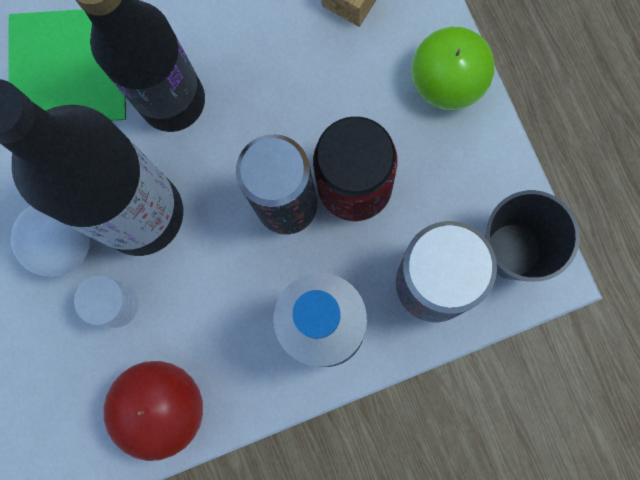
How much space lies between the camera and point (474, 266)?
23.42 inches

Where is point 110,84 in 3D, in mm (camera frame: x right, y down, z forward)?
(-186, -138, 751)

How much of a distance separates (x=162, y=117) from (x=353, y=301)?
0.247 metres

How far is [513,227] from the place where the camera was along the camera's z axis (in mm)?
716

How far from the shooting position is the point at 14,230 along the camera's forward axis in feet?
2.242

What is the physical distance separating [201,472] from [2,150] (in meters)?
0.920

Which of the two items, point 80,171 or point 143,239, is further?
point 143,239

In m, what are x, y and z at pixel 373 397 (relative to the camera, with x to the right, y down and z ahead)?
(0.097, 0.284, 1.529)

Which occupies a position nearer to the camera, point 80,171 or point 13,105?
point 13,105

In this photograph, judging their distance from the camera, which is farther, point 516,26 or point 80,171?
point 516,26

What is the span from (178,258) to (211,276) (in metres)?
0.033

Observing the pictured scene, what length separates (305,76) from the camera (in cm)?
74.8

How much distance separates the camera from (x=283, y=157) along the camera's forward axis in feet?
1.968

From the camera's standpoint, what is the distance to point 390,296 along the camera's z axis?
0.716 meters

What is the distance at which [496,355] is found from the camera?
60.28 inches

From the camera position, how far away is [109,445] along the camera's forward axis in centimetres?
70.7

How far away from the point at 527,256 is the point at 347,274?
152 millimetres

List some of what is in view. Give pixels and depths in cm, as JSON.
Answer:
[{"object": "can", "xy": [278, 183], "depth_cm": 59.7}]
